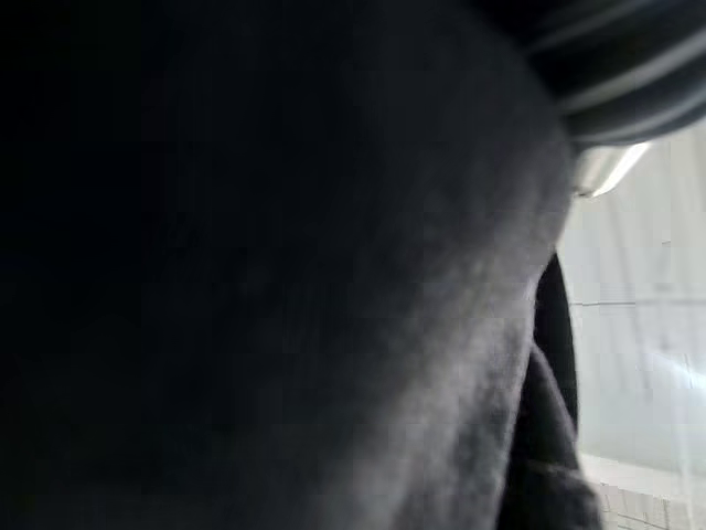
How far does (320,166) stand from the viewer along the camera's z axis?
69 millimetres

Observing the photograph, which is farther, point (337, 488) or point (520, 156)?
point (520, 156)

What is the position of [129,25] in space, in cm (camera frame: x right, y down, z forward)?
(-4.2, -4.5, 6.1)

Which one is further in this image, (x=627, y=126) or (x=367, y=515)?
(x=627, y=126)

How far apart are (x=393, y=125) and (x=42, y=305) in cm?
7.2

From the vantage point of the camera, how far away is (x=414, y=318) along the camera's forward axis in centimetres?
7.3

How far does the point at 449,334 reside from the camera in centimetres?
7.7

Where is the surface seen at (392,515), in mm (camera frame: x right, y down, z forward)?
(6, 47, 65)

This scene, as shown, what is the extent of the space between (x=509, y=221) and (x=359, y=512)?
7.4cm

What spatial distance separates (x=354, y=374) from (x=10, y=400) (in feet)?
0.176

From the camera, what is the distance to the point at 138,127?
61 mm

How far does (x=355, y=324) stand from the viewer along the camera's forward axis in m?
0.068

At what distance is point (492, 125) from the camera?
0.273 ft

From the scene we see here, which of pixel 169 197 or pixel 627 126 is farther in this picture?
pixel 627 126

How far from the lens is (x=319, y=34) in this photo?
0.069 meters

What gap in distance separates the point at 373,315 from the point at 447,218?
0.096 feet

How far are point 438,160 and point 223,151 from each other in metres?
0.046

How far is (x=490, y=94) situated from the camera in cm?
8.2

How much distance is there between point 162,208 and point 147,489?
45 mm

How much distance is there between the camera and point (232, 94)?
6.5 centimetres

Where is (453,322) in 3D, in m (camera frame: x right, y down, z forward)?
(0.021, 0.011, 0.078)
